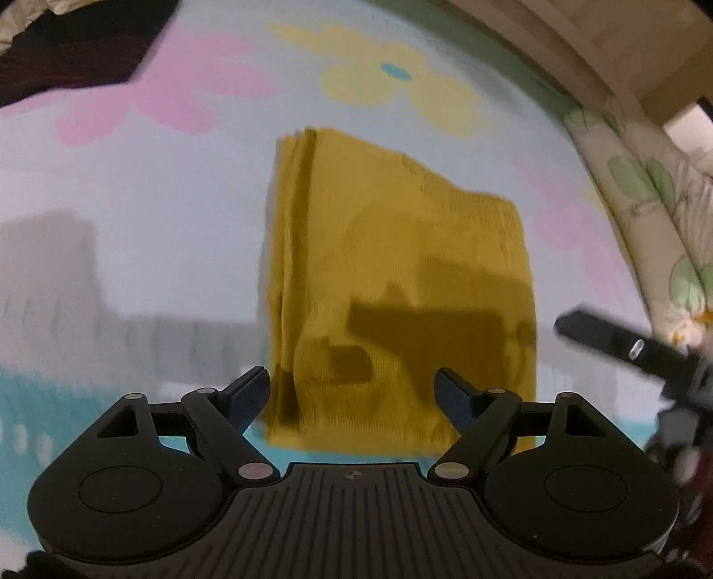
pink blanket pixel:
not found
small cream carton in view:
nope
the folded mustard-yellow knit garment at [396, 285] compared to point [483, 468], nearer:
point [483, 468]
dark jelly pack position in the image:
not found
